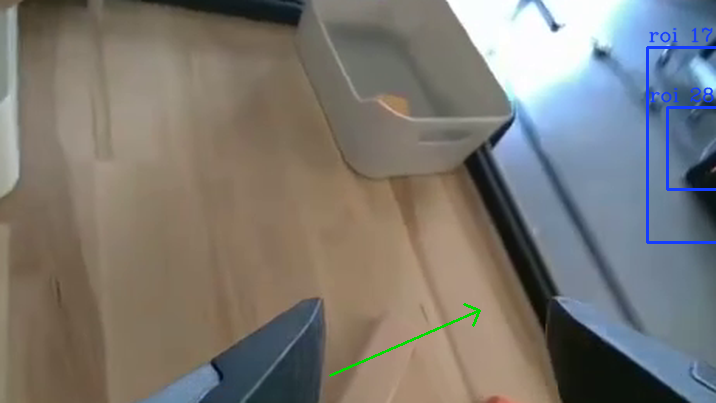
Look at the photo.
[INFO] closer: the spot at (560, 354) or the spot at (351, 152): The spot at (560, 354).
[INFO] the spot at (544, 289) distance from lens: 42 centimeters.
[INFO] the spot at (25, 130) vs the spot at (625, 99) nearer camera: The spot at (25, 130).
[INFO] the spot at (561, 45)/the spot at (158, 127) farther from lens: The spot at (561, 45).
